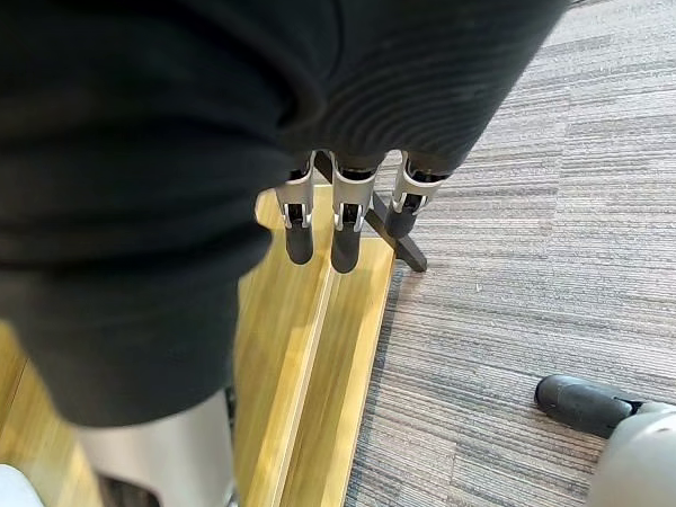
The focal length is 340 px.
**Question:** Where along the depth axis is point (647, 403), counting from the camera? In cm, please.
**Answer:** 41.9

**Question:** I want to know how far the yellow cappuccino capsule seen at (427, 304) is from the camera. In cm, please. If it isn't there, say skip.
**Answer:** skip

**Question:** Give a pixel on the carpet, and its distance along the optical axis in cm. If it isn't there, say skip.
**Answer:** (509, 270), 55.3 cm

